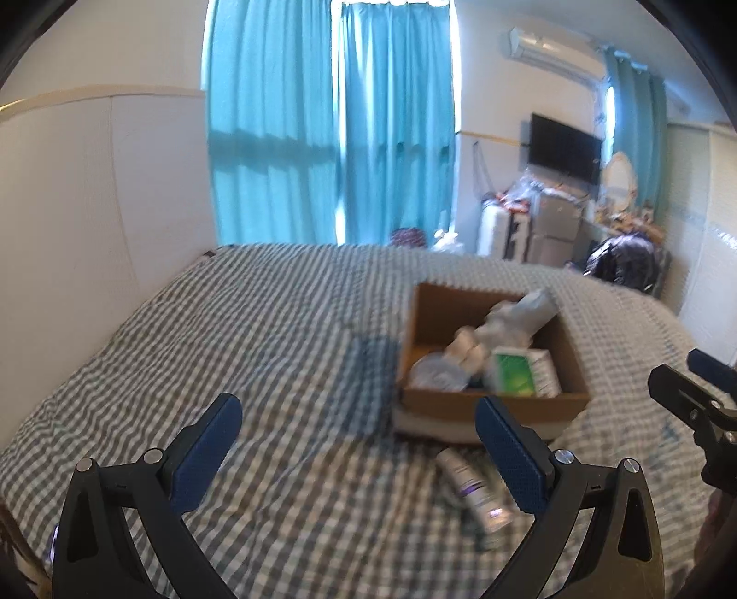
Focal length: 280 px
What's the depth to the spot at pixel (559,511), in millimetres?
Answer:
41 millimetres
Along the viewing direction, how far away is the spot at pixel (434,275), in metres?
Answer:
0.605 metres
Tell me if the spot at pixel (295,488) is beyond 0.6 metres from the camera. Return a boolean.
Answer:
False
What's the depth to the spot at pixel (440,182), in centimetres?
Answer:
212.8 centimetres
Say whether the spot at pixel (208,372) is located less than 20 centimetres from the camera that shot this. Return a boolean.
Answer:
False
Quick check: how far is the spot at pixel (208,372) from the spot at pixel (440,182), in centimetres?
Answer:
230.8 centimetres
